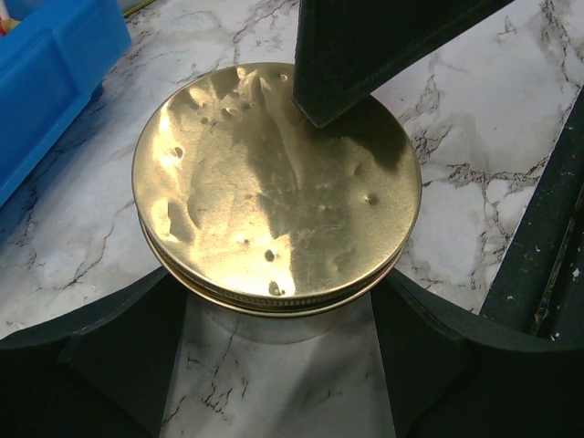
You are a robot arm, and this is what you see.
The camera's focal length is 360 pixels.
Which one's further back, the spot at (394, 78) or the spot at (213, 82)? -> The spot at (394, 78)
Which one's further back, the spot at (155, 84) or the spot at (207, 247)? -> The spot at (155, 84)
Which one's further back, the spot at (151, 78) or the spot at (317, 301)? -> The spot at (151, 78)
